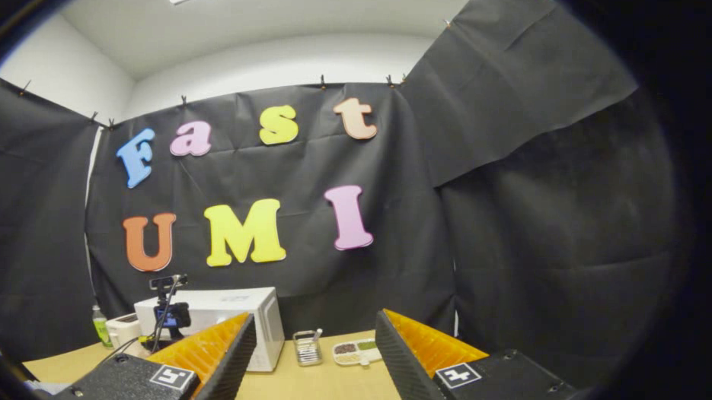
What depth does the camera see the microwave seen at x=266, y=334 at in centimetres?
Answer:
about 53 cm
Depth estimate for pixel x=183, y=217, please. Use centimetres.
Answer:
about 88 cm
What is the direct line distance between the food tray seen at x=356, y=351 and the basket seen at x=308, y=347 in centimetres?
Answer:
about 15 cm
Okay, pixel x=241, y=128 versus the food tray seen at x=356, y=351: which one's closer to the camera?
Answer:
the food tray seen at x=356, y=351
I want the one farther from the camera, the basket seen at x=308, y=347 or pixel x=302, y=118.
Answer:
pixel x=302, y=118
